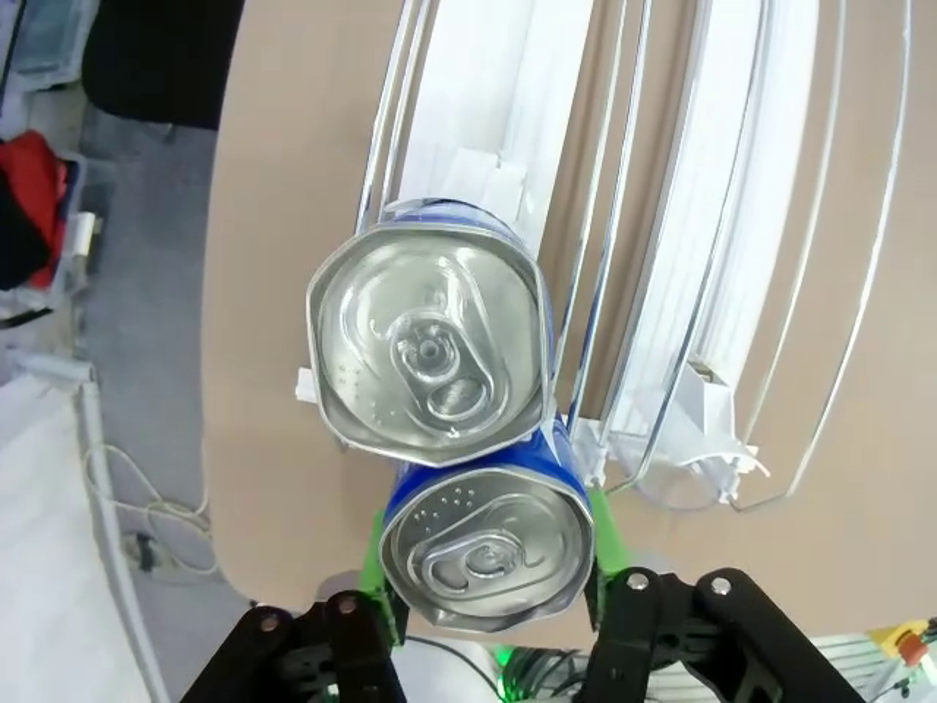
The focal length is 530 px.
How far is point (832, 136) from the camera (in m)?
0.21
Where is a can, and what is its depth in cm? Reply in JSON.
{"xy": [489, 538], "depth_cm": 11.6}
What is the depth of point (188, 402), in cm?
126.7
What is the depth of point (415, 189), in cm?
22.1
